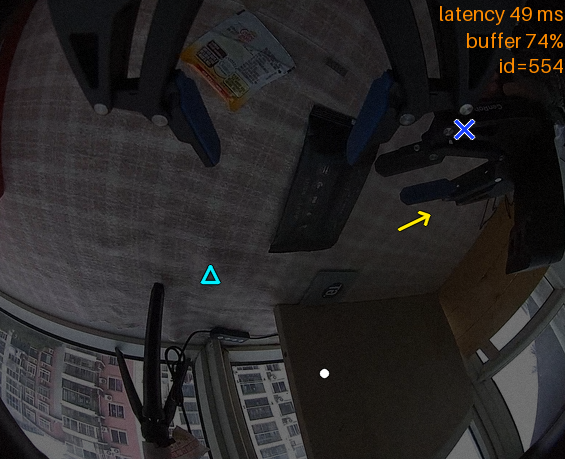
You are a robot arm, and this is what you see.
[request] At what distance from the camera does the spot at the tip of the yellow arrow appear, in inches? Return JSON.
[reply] {"value_in": 11.6}
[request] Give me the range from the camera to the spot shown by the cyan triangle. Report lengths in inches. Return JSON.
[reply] {"value_in": 9.2}
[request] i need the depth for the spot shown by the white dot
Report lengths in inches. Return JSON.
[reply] {"value_in": 10.0}
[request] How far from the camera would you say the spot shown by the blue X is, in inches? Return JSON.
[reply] {"value_in": 3.4}
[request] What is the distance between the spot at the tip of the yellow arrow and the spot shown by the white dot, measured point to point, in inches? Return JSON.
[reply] {"value_in": 11.0}
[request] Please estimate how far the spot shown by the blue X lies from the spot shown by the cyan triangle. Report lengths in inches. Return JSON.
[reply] {"value_in": 10.2}
